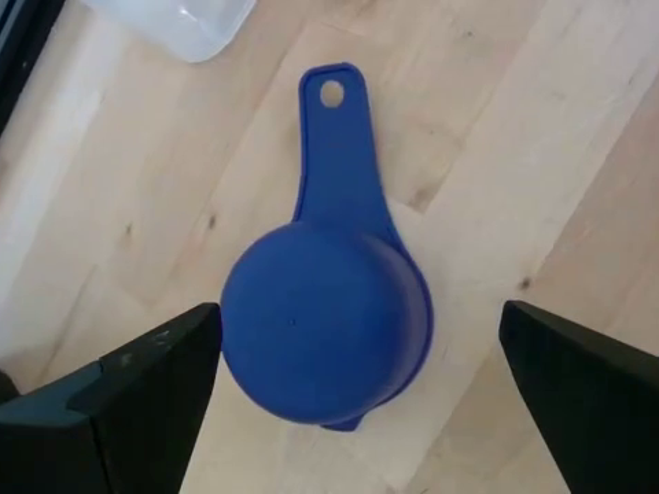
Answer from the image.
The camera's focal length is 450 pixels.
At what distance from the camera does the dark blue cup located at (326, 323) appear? 142 mm.
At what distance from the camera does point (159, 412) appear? 74 mm.
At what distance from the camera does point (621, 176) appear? 160 mm.
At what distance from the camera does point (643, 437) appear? 66 mm.
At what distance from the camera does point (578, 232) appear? 162 mm.
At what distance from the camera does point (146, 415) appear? 70 mm.
